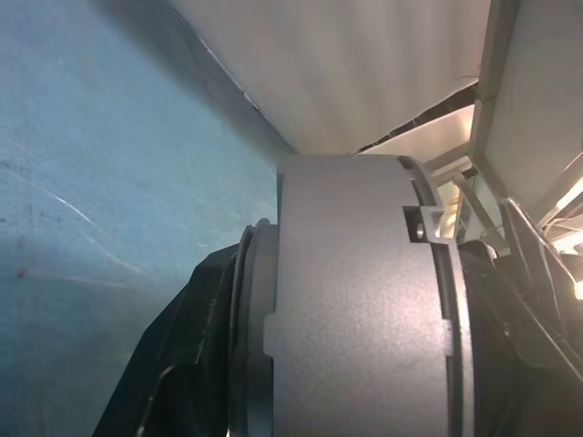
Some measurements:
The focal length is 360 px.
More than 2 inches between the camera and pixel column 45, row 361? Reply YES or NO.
YES
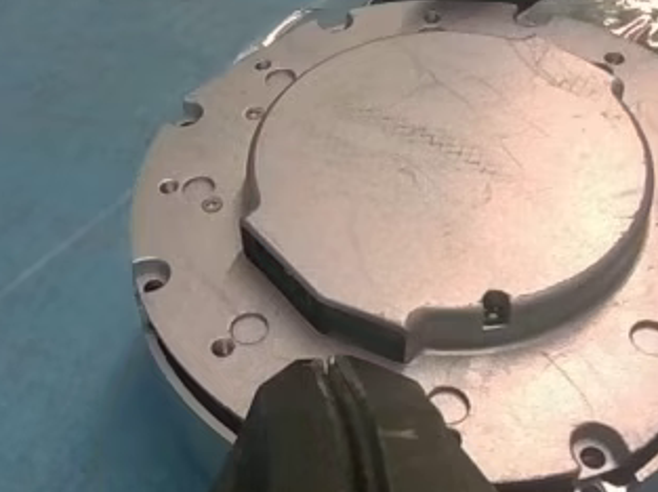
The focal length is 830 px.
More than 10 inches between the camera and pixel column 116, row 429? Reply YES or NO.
NO
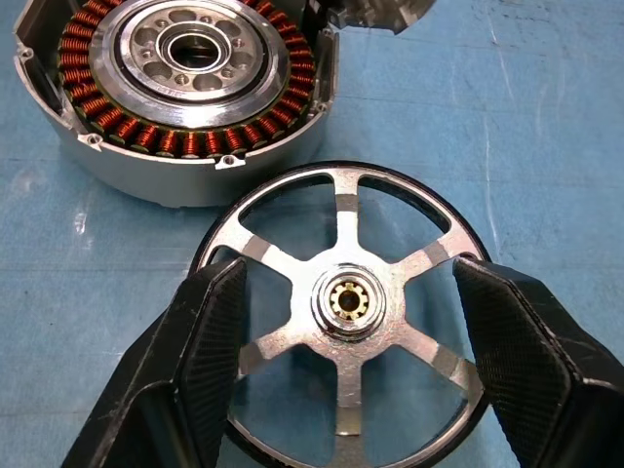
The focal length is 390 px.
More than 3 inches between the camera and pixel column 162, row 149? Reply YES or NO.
YES
